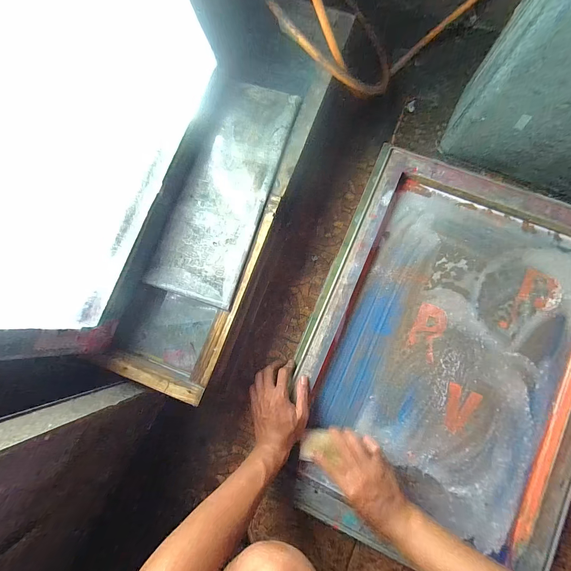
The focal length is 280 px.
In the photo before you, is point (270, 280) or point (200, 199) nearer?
point (200, 199)

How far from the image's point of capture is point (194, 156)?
0.463 m

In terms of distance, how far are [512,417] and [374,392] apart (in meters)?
0.235

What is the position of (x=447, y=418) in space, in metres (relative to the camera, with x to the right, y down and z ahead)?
(0.289, 0.238, 0.496)

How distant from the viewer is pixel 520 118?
417 mm

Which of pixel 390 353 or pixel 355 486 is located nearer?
pixel 355 486

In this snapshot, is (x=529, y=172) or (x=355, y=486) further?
(x=529, y=172)

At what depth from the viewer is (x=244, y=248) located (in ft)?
1.459

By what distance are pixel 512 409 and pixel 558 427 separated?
7.7cm

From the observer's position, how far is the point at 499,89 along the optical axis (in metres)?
0.402

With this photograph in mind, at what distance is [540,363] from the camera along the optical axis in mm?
492

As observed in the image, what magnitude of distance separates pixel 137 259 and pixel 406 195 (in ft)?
1.662

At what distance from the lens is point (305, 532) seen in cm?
51.4

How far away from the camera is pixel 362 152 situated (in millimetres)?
602

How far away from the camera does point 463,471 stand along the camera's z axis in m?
0.481

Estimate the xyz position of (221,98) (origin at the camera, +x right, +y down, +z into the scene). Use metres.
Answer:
(-0.109, -0.316, 0.468)

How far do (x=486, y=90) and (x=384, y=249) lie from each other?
0.281 m

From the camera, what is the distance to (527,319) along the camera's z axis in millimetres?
506

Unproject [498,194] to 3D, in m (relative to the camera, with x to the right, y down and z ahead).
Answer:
(0.399, -0.170, 0.518)

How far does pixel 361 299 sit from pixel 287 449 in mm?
291

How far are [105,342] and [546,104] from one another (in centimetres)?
71.5
